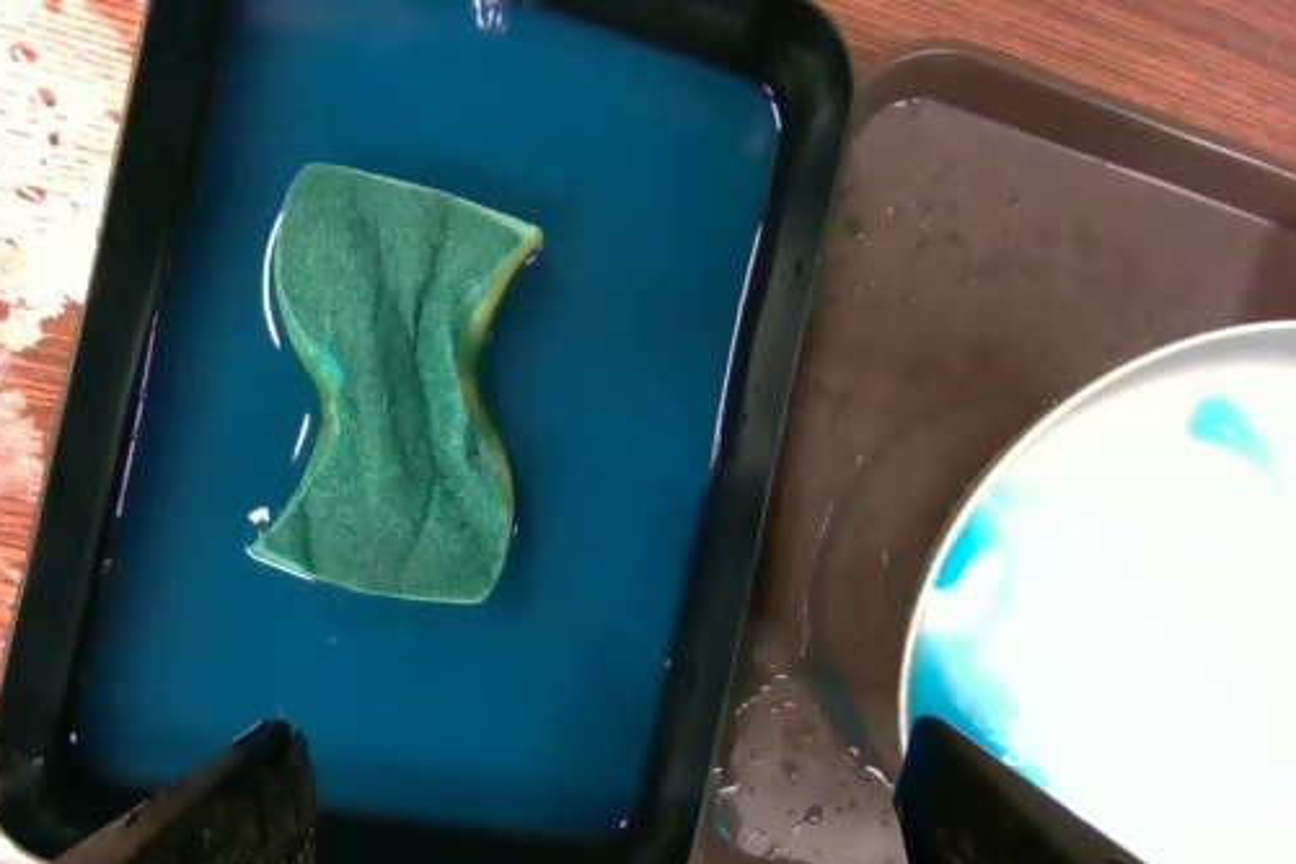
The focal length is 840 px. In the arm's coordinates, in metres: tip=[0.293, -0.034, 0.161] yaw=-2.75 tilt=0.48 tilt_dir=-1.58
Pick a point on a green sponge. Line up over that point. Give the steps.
Green sponge: at (394, 257)
Spot straight below the gripper: (499, 576)
Gap right in the picture ~ -0.030 m
Gap up in the picture ~ 0.088 m
Picture right, in the arm's axes = (cos(yaw), sin(yaw)) = (cos(-2.75), sin(-2.75)) = (-0.924, -0.382)
Picture up, in the arm's axes = (-sin(yaw), cos(yaw)) = (0.382, -0.924)
Move = gap right * picture right + gap up * picture up = -0.030 * (-0.924, -0.382) + 0.088 * (0.382, -0.924) = (0.061, -0.070) m
New position = tip + move = (0.293, -0.034) + (0.061, -0.070) = (0.354, -0.104) m
Distance to move = sqrt(0.061**2 + (-0.070)**2) = 0.093 m
Lined up before moving (within 0.02 m)? 0.093 >= 0.02, so no
